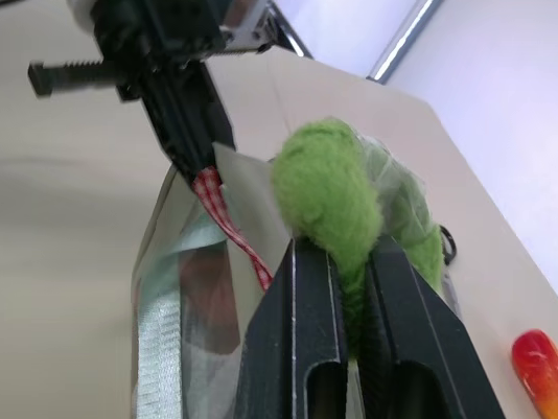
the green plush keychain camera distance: 8 cm
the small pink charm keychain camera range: not in the image
